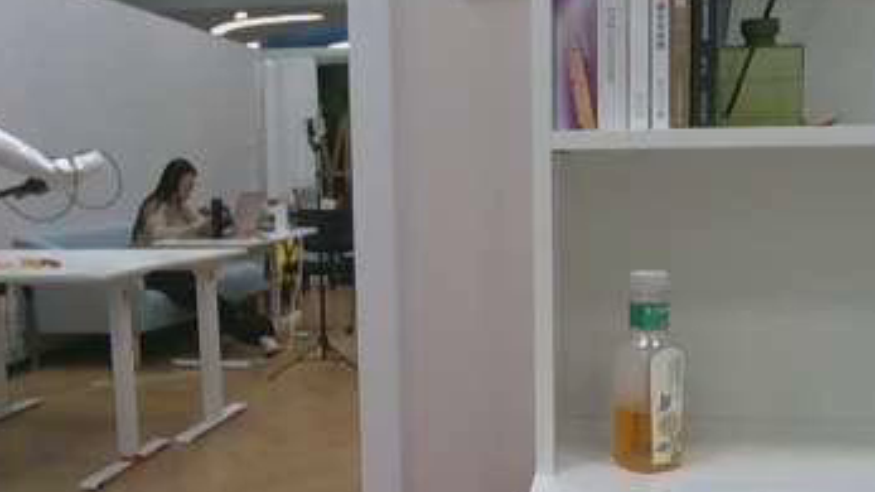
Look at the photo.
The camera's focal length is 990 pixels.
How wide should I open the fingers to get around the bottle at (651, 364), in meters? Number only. 0.068
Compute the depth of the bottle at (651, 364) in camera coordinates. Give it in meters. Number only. 0.992
